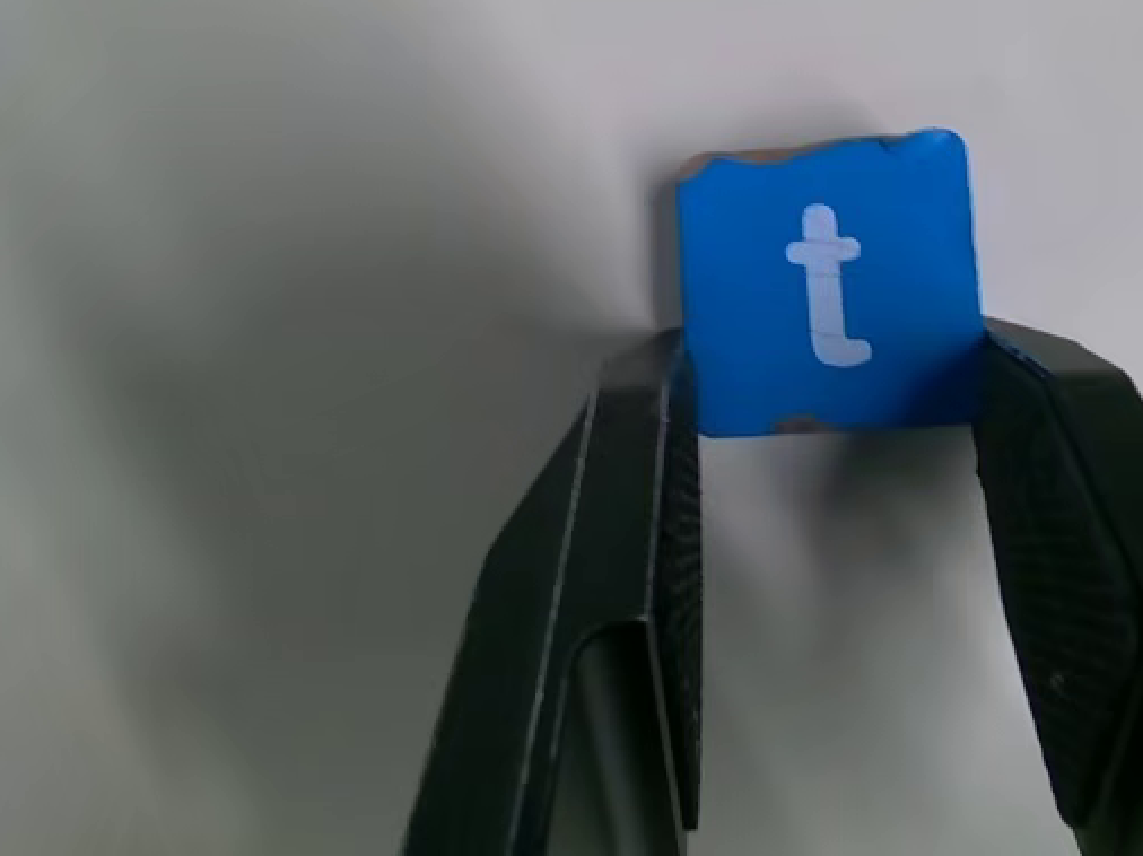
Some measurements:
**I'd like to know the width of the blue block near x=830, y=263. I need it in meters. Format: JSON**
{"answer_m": 0.031}

